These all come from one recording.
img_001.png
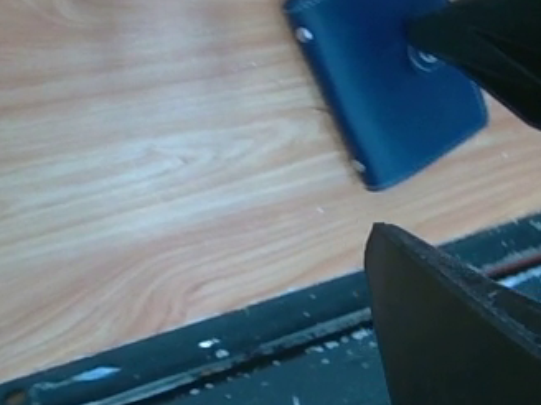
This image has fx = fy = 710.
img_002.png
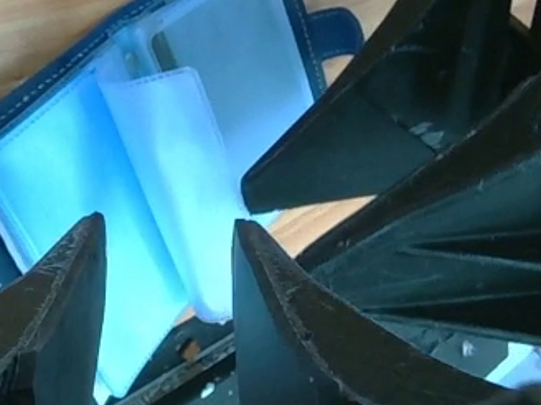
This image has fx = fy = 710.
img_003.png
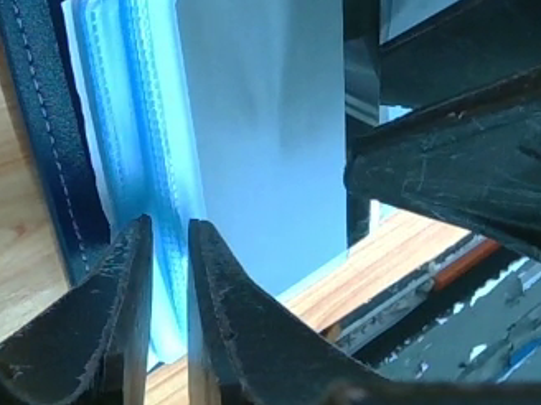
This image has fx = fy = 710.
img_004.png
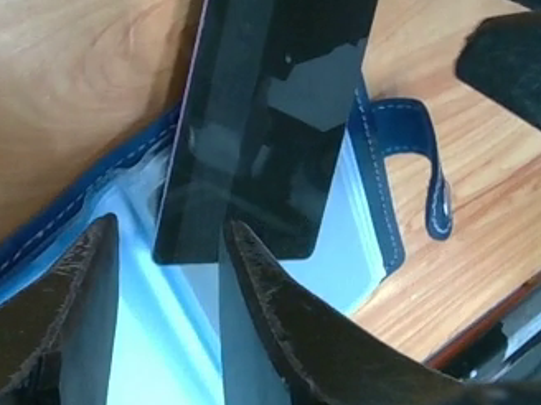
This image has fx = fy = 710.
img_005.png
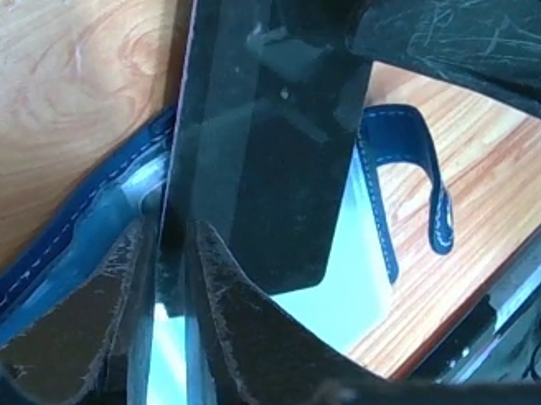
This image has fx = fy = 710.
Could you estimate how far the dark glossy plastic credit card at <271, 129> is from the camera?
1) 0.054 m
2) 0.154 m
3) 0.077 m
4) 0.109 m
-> 2) 0.154 m
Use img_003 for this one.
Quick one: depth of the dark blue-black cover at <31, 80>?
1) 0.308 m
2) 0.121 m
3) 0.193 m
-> 2) 0.121 m
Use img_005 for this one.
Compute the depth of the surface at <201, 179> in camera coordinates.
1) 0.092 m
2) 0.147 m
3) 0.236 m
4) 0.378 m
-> 2) 0.147 m
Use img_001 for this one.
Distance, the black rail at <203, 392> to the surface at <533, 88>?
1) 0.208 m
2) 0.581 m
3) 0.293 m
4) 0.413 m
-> 1) 0.208 m
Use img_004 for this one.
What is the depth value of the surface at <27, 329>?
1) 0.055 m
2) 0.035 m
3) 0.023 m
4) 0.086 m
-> 4) 0.086 m
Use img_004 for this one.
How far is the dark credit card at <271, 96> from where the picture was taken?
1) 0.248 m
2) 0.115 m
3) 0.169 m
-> 3) 0.169 m
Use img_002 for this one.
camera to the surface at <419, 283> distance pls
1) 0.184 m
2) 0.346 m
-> 1) 0.184 m
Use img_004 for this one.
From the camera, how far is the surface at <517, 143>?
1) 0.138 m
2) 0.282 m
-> 2) 0.282 m
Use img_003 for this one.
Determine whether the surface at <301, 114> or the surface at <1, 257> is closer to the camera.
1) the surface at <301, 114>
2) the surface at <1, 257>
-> 2) the surface at <1, 257>
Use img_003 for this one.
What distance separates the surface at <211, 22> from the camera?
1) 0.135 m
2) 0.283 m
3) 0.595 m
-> 1) 0.135 m
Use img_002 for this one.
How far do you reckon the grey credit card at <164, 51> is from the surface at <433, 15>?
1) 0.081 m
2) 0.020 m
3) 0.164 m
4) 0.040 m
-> 1) 0.081 m
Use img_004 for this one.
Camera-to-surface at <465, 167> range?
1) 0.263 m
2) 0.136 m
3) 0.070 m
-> 1) 0.263 m
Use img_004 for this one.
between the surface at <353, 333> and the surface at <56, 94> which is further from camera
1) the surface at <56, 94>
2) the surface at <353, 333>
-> 1) the surface at <56, 94>
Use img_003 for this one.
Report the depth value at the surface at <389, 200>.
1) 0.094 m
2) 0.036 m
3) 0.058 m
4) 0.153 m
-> 4) 0.153 m
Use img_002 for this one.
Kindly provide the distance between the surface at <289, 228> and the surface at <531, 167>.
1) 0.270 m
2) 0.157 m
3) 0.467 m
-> 2) 0.157 m
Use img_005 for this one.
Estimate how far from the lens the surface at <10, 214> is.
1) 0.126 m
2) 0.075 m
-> 1) 0.126 m
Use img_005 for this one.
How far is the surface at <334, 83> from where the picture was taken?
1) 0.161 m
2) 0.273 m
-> 1) 0.161 m
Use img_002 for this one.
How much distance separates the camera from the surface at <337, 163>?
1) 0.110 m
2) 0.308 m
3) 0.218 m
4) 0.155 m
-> 3) 0.218 m
